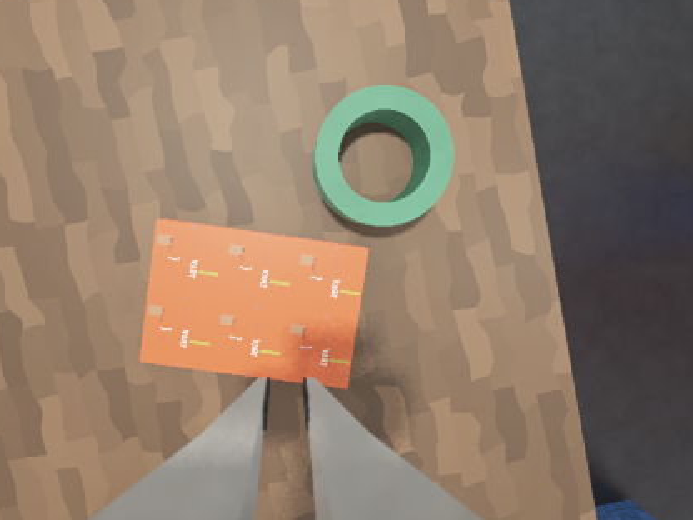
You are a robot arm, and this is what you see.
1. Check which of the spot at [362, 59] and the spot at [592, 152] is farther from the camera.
the spot at [592, 152]
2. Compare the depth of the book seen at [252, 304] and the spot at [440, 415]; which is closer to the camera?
the book seen at [252, 304]
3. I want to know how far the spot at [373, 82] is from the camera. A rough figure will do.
about 375mm
